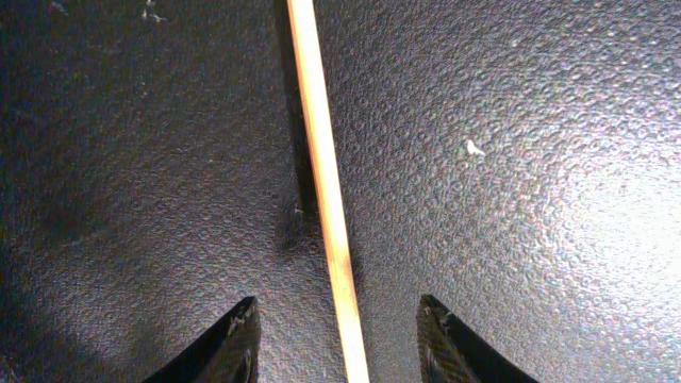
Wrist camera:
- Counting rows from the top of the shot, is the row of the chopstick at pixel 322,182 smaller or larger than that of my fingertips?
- smaller
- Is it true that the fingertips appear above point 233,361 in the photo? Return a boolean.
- true
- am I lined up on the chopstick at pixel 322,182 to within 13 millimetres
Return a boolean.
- false
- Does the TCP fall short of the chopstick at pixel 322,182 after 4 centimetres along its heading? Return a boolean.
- false
